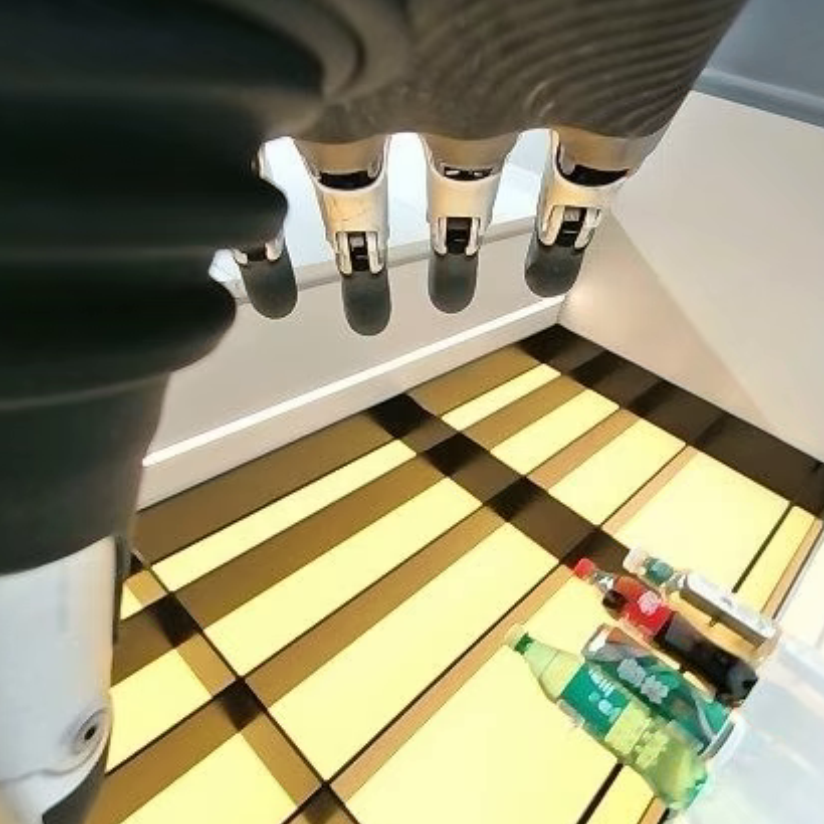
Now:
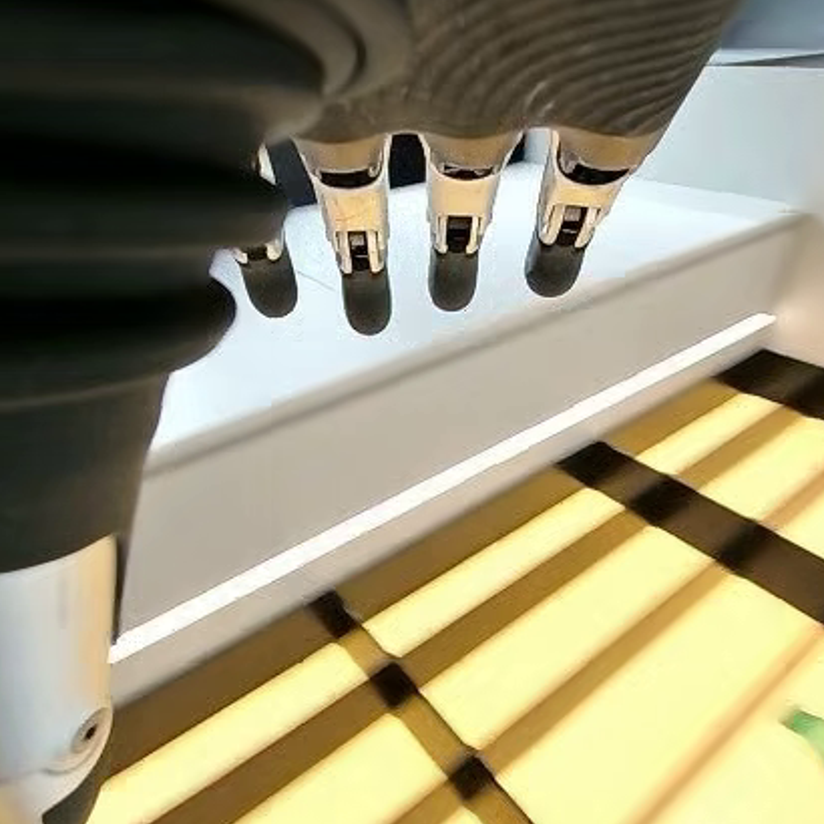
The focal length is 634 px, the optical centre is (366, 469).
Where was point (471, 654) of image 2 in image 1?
[258, 589]
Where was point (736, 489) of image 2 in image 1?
[515, 447]
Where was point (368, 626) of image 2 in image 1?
[155, 567]
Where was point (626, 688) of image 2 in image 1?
[395, 619]
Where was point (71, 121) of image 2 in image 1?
on the gripper
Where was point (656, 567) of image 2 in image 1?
[438, 513]
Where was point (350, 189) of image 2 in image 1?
on the gripper
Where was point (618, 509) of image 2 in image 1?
[413, 459]
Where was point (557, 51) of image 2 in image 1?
on the gripper
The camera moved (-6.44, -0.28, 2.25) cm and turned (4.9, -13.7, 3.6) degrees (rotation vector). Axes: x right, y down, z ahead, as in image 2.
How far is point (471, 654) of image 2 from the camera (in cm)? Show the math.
Match in image 1: (258, 589)
Lens distortion: small
With the camera's turn undone = (258, 589) rotated by (-4.9, 13.7, -3.6) degrees = (420, 647)
Shift in x = 420 - 471 = -51 px
Pixels from centre = 420 - 366 = 54 px
Depth = (focal length * move right - pixels from centre * move ahead) / shift = (634 * (-6.44) - 54 * 2.25) / (-51) = (-4082.96 - 121.5) / (-51) = -4204.46 / (-51) = 82.4 cm
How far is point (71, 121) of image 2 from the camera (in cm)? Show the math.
Match in image 1: it moves with the camera, so can't triangulate
Depth: about 7.2 cm
